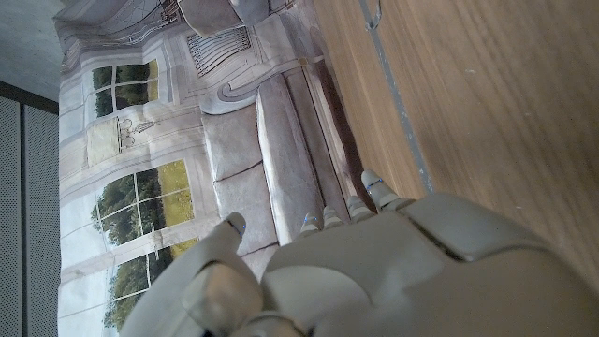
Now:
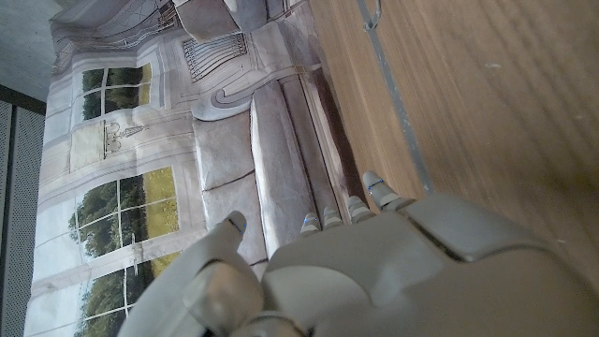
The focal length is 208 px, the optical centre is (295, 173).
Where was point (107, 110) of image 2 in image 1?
[119, 107]
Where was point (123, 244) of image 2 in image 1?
[143, 233]
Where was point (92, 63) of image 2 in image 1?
[100, 60]
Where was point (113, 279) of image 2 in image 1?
[136, 264]
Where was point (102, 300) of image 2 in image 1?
[128, 283]
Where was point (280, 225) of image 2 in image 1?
[288, 211]
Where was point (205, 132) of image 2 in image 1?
[214, 125]
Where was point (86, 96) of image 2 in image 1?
[98, 94]
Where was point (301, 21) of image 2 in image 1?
[303, 13]
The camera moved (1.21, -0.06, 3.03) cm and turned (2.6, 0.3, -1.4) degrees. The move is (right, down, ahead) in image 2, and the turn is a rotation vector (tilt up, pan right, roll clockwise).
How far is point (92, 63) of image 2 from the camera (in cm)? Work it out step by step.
Match in image 1: (100, 60)
Lens distortion: small, but non-square pixels can throw off triangulation
Depth ≈ 64.1 cm
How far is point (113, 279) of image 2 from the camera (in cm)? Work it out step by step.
Match in image 1: (136, 264)
Lens distortion: small, but non-square pixels can throw off triangulation
Depth ≈ 46.2 cm
